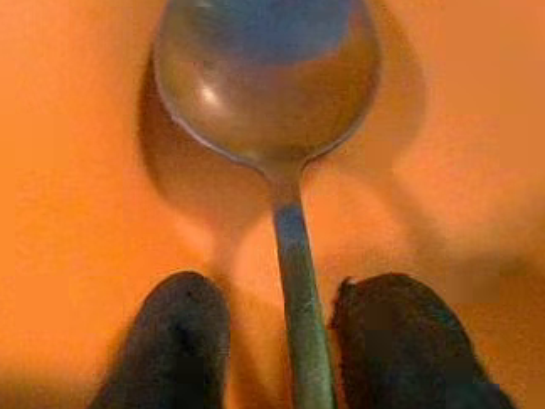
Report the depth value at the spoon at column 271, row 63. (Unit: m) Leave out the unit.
0.125
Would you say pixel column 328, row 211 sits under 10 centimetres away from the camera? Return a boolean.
False
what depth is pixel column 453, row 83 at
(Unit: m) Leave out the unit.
0.141
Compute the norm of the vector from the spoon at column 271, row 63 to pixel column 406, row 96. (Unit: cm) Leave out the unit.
3.1
